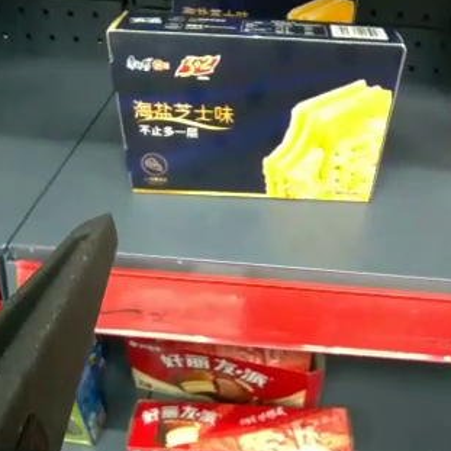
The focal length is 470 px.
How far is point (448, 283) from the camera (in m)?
0.263
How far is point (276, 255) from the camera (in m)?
0.271
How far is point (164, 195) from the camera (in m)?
0.308
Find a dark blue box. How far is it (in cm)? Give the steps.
Location: (255, 113)
Edges: (117, 97), (391, 110)
Apparent span = √((391 − 117)² + (110 − 97)²) = 274 px
True span ≈ 15.6 cm
Distance from the camera = focal length × true span / apparent span = 470 × 15.6 / 274 = 26.8 cm
